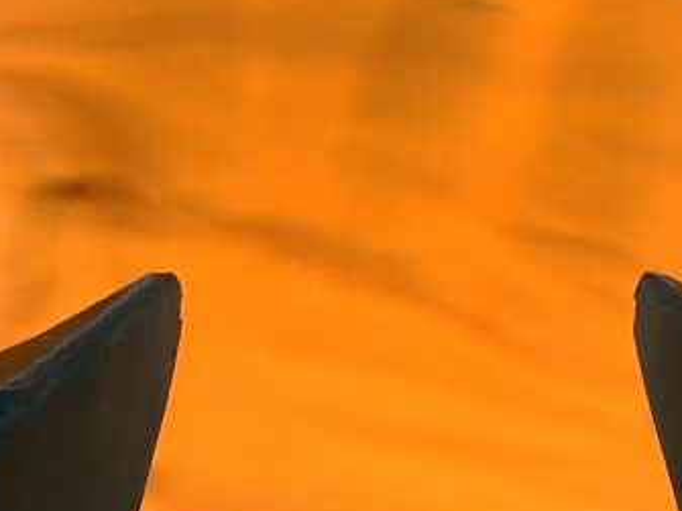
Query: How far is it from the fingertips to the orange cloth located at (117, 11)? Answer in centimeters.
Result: 11.2
